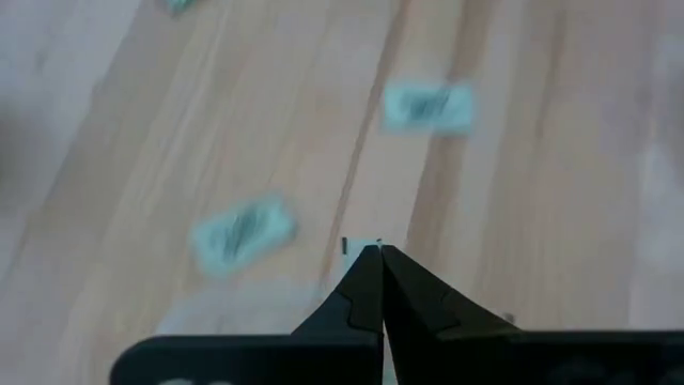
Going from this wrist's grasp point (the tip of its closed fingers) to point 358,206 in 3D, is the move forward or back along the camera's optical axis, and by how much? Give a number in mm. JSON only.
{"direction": "forward", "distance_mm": 114}

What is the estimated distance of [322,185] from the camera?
0.745ft

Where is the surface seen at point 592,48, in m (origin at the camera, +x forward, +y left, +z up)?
(0.248, -0.180, 0.107)

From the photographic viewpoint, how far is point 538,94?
24.1 cm

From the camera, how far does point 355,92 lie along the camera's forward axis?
241 mm

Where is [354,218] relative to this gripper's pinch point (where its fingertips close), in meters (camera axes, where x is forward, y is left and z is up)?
(0.113, 0.004, 0.005)

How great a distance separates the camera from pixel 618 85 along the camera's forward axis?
0.24m

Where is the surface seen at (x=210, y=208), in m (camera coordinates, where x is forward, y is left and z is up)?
(0.224, 0.087, -0.008)

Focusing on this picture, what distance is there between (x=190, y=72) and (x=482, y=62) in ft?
0.68

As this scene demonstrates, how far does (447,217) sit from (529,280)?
6.3cm

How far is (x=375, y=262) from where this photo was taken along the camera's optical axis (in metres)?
0.09

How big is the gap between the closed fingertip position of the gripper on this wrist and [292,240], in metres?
0.12

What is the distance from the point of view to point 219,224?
0.22 m

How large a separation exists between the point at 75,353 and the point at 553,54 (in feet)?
1.22

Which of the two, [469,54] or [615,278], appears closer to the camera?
[615,278]

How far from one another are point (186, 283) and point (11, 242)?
117 mm

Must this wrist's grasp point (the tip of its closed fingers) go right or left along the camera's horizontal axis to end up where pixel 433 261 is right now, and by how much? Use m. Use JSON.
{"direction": "right", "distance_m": 0.045}

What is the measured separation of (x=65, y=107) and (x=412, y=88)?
0.793 ft

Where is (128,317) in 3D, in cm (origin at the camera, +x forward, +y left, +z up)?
(20.9, 13.2, -7.4)

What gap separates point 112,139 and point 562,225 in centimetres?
30.4

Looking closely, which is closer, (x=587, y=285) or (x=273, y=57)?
(x=587, y=285)

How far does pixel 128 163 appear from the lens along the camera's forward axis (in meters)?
0.23

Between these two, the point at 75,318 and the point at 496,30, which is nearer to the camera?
the point at 75,318

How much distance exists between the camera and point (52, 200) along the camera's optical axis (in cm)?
22.5

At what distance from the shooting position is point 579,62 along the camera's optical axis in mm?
246
